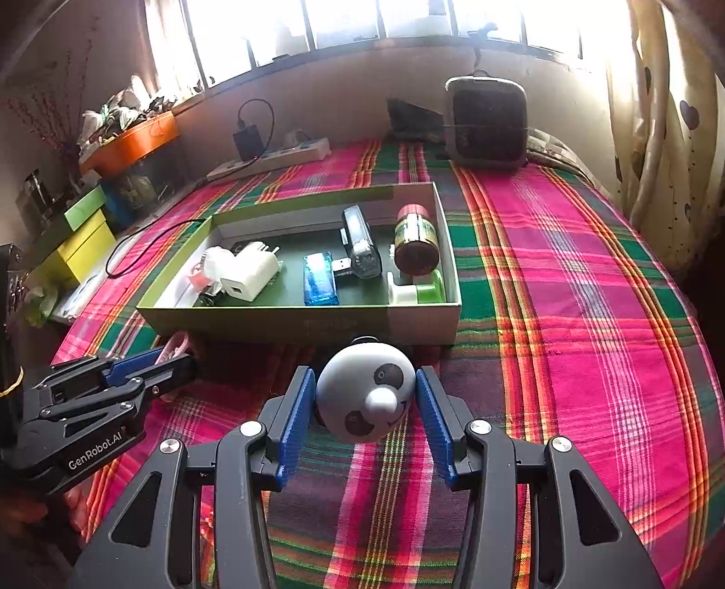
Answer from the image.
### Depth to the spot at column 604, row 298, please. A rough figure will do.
The camera is 16 cm from the spot at column 604, row 298.

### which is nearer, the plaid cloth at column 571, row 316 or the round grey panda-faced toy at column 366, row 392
Closer: the round grey panda-faced toy

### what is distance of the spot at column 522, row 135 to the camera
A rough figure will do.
About 29 cm from the camera.

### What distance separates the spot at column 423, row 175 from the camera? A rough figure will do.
Somewhere near 34 cm.

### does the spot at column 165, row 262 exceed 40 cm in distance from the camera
nope

